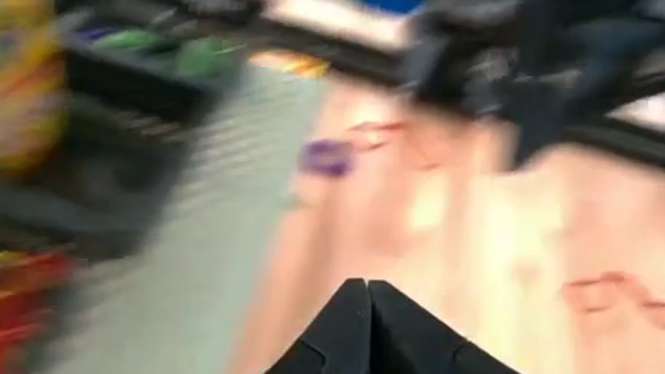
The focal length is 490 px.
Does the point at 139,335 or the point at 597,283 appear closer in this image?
the point at 139,335

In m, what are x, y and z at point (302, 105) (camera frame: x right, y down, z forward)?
(-0.023, -0.060, 0.373)

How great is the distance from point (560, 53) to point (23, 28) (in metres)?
0.266

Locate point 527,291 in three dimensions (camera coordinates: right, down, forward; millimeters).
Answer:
(193, 104, 486)

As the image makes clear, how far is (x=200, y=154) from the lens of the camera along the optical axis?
1.047ft

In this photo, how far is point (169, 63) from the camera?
0.350 metres

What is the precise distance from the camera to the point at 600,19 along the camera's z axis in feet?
0.746

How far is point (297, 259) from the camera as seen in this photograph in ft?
1.507

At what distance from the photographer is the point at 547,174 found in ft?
2.007

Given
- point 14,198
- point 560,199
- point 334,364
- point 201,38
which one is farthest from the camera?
point 560,199

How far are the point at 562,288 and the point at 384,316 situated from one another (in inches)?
18.78

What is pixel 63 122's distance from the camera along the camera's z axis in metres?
0.310

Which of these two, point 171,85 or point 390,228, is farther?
point 390,228

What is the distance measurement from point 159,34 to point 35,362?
25.3 centimetres

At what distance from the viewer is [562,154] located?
643 millimetres

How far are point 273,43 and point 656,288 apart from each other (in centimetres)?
53.7

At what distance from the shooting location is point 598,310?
486mm

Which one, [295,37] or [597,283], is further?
[295,37]

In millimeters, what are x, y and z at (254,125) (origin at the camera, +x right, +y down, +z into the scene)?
(-55, -43, 348)

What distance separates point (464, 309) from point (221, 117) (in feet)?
0.927

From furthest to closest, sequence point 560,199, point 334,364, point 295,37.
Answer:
point 295,37 → point 560,199 → point 334,364

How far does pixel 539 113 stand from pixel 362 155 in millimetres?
343

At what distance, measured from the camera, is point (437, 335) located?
75 millimetres
